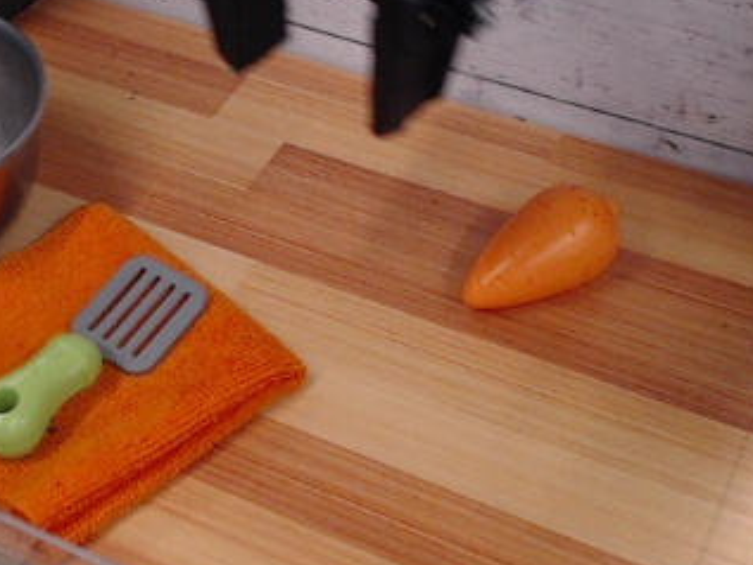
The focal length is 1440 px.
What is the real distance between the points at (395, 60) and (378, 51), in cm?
0.6
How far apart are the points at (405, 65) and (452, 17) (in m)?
0.02
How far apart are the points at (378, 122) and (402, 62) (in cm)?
2.6
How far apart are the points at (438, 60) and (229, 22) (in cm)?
6.3
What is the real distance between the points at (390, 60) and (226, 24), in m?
0.06
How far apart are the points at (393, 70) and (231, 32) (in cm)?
6.0
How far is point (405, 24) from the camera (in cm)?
38.0
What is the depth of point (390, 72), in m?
0.39
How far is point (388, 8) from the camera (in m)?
0.38
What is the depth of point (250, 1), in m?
0.43
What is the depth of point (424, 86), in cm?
41.4
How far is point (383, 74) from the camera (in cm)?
39.6
